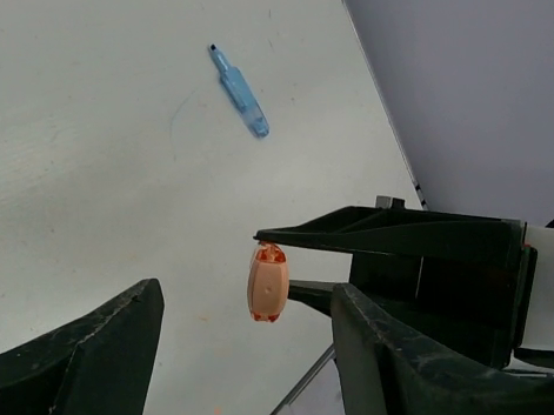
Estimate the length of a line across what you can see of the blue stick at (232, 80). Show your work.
Actual size ≈ 11.6 cm
Endpoints: (211, 46), (266, 135)
Size in the image = sqrt((266 - 211)^2 + (135 - 46)^2) = 105 px
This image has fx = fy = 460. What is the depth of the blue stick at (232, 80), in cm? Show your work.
Depth = focal length * actual size / size in the image = 460 * 11.6 / 105 = 50.8 cm
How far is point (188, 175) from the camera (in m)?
0.482
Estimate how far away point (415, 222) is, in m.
0.226
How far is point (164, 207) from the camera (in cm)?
45.9
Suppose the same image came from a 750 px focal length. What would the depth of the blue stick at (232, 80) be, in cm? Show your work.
Depth = focal length * actual size / size in the image = 750 * 11.6 / 105 = 82.9 cm
